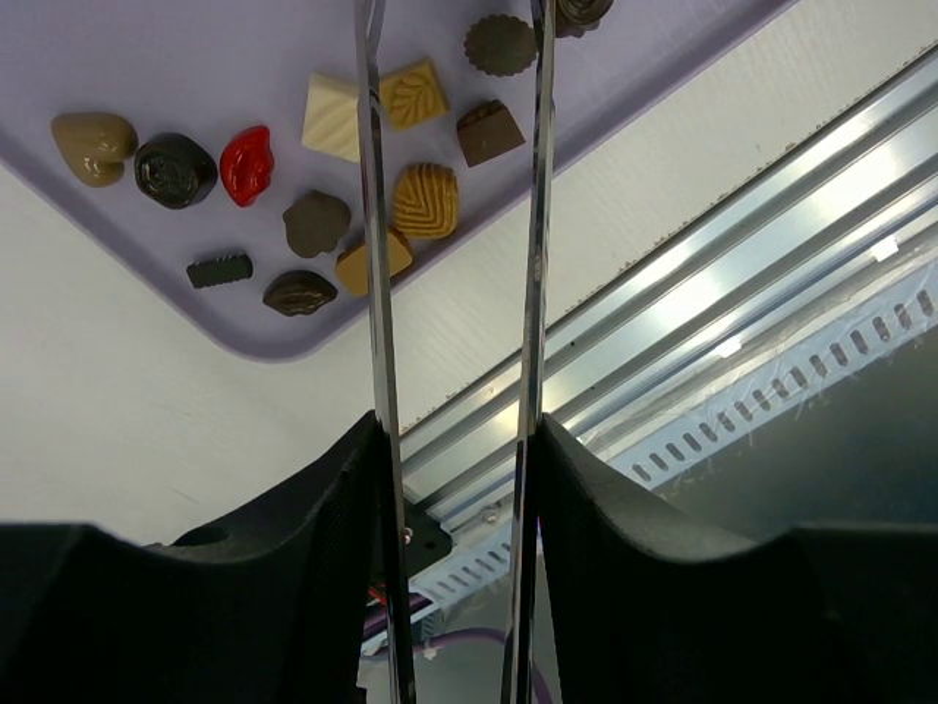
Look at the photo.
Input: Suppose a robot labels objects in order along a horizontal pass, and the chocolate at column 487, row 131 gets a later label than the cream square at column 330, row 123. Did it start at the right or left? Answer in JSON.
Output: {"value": "left"}
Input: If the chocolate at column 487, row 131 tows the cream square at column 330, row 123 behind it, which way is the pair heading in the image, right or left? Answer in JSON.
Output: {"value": "right"}
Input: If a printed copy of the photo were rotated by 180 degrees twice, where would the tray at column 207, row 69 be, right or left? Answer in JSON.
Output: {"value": "left"}
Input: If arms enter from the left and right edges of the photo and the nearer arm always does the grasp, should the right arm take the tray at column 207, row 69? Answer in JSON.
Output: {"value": "no"}
